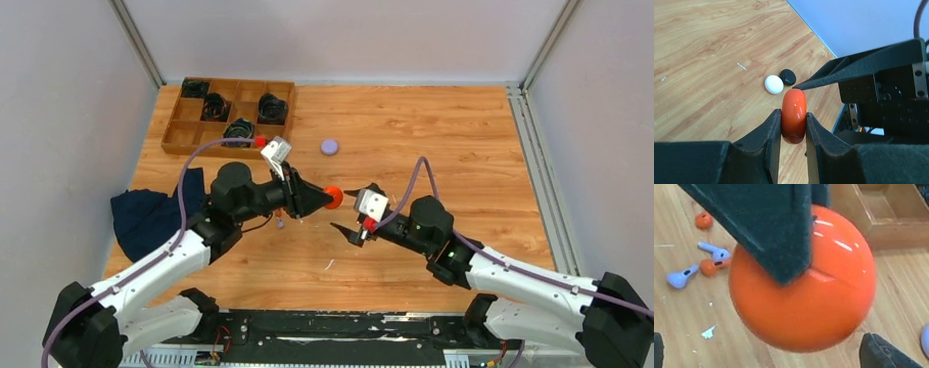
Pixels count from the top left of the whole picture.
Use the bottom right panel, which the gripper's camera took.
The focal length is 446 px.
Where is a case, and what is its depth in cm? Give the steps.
Pixel: (805, 295)
Edge pixels: (742, 320), (870, 250)
Span in pixels = sqrt((870 - 742)**2 + (320 - 250)**2) = 146 px
True span ~ 4.8 cm
Depth = focal length * true span / span in pixels = 446 * 4.8 / 146 = 14.7 cm
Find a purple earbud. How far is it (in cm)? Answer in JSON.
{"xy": [680, 280], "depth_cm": 37.6}
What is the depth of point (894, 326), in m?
0.448
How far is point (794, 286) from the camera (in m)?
0.139
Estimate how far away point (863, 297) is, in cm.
14.0
